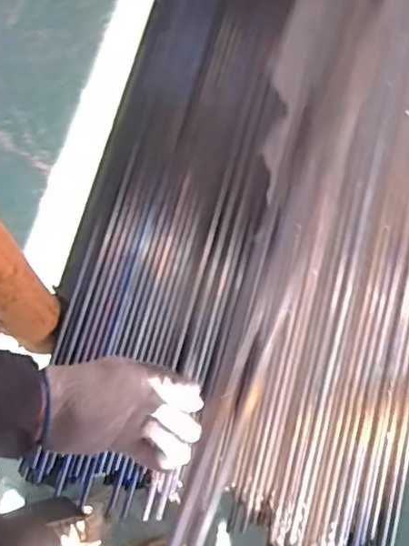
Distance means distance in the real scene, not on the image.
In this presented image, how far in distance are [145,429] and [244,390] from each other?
0.245 meters

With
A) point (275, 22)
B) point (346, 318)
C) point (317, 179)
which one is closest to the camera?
point (346, 318)

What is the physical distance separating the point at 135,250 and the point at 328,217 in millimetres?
293

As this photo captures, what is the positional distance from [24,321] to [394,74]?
658mm

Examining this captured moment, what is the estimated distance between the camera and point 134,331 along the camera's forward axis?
34.69 inches

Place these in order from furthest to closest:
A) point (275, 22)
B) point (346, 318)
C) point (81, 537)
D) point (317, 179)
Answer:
point (81, 537) → point (275, 22) → point (317, 179) → point (346, 318)

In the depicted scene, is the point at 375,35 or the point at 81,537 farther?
the point at 81,537

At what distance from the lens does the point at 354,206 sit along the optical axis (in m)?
0.864

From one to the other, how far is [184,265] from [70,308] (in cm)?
18.6

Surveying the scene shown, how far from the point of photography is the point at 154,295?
2.929ft

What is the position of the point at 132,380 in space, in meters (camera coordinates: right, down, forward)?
(-0.063, 0.095, 0.496)

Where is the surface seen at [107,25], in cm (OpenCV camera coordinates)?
(-26.8, -66.4, 176.0)

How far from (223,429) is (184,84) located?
1.836 ft

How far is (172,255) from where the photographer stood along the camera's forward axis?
90.4 centimetres

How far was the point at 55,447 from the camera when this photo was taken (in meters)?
0.501

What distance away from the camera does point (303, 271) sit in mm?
854

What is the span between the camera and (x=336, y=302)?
2.669ft

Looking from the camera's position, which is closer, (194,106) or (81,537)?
(194,106)

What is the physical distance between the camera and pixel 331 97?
3.166 ft

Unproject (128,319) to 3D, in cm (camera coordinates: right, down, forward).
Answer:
(-11.6, 7.4, 88.8)

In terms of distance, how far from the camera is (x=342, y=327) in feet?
2.608

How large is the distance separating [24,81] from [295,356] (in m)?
1.314

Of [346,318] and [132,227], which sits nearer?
[346,318]
